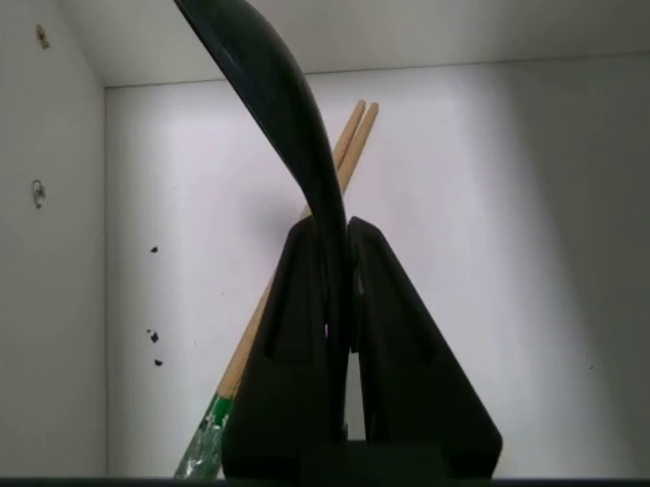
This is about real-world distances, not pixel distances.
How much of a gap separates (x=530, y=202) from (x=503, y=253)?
0.107ft

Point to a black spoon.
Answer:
(266, 81)

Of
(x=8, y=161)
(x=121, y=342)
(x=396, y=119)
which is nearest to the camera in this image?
(x=8, y=161)

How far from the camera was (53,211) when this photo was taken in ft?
0.494

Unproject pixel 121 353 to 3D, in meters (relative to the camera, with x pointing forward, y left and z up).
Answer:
(0.188, 0.090, -0.049)

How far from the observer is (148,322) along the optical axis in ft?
0.632

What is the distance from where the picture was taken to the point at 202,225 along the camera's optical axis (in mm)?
208

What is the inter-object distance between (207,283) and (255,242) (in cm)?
2.9

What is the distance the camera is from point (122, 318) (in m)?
0.192

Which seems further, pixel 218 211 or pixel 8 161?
pixel 218 211

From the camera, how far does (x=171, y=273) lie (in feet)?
0.657

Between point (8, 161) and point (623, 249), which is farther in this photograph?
point (623, 249)

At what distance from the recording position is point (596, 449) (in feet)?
0.633

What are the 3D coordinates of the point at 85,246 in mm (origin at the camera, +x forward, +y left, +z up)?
(177, 100, -2)

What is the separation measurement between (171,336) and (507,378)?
0.495 feet

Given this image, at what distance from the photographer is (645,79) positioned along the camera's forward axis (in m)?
0.253

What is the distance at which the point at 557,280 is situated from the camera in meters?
0.215

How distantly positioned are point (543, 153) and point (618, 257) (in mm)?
63
